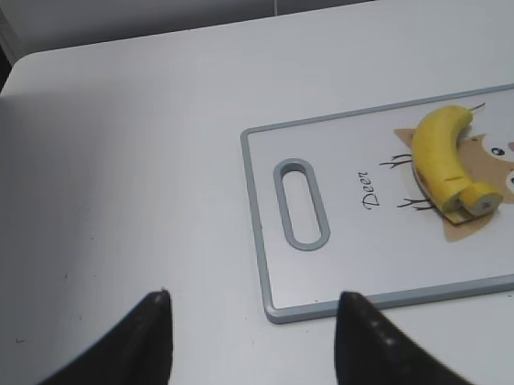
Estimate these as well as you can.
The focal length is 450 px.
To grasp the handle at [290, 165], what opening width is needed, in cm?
4 centimeters.
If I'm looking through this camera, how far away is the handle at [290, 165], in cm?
45 centimeters.
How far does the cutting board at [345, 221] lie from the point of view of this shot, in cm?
40 centimeters.
